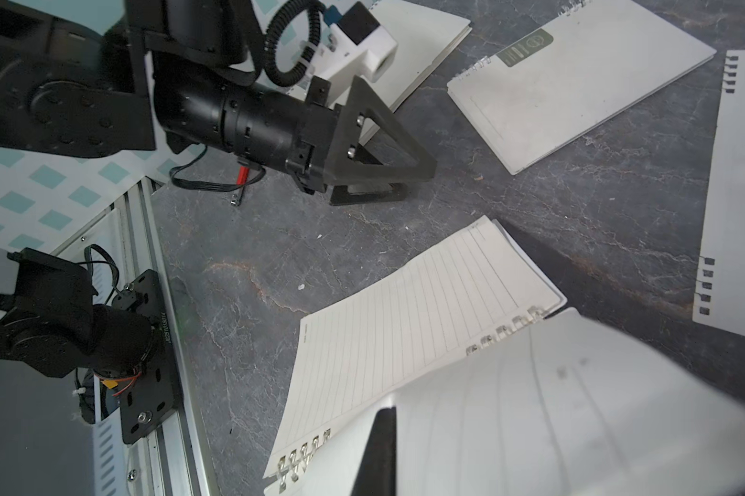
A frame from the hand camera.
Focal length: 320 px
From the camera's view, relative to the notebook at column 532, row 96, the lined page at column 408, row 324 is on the left.
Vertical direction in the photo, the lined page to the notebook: up.
